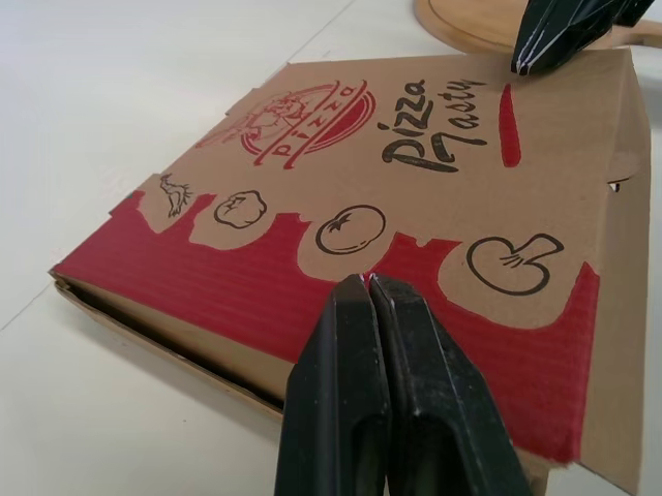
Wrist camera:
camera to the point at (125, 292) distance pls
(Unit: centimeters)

about 13.7 cm

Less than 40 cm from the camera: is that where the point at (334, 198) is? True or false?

true

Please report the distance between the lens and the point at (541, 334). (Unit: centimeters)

about 9.0 cm

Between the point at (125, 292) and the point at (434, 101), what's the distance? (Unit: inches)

about 5.6 in

